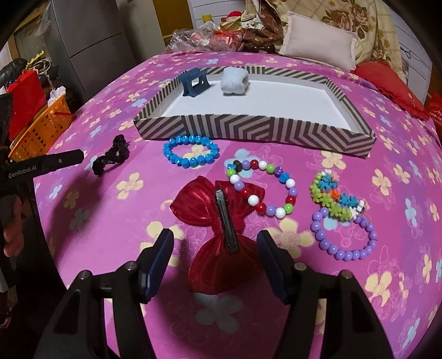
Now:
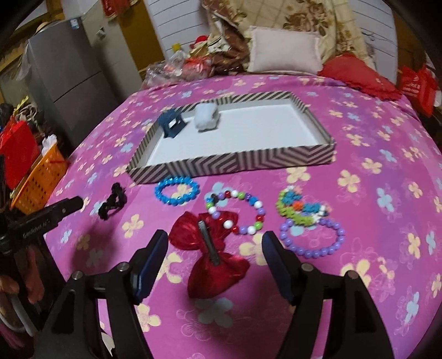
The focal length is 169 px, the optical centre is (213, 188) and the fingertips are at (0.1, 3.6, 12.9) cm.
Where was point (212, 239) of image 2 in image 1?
[230, 216]
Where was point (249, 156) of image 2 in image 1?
[285, 125]
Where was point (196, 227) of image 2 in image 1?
[211, 197]
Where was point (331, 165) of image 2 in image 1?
[366, 160]
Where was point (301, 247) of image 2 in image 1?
[334, 245]
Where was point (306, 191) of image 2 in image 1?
[342, 181]
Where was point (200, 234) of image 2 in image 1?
[215, 207]
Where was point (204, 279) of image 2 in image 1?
[212, 268]
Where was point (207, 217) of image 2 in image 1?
[227, 187]
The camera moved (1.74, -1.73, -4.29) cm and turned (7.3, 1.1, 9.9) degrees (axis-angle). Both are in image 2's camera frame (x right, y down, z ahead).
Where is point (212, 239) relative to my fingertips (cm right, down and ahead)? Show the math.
Match in image 1: (230, 216)
Lens distortion: small
Corrected for the turn = (230, 216) rotated by (-7.3, -1.1, -9.9) degrees = (234, 235)
Parallax in x = 234 - 212 = 22 px
Pixels from centre = 234 - 213 = 21 px
Depth = (focal length × move right - pixels from centre × move ahead) / parallax = (169 × 1.74 - 21 × (-4.29)) / 22 = (294.06 - (-90.09)) / 22 = 384.15 / 22 = 17.5 cm
Right of the camera = (x - centre x) × depth / focal length = (212 - 213) × 17.5 / 169 = -0.1 cm
Down from the camera = (y - centre y) × depth / focal length = (239 - 188) × 17.5 / 169 = 5.3 cm
Offset = (right, down, depth) - fingertips = (-0.1, 5.3, 17.5) - (0.1, 3.6, 12.9) = (-0.2, 1.7, 4.6) cm
Between the fingers? no
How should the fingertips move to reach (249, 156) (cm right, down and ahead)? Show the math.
Match in image 1: (285, 125)
Lens distortion: too large to triangulate
Depth by eye ≈ 21.4 cm
Right of the camera ≈ 4.6 cm
Down from the camera ≈ -4.2 cm
Offset = (right, down, depth) - fingertips = (4.6, -4.2, 21.4) - (0.1, 3.6, 12.9) = (4.5, -7.8, 8.5) cm
Between the fingers? no
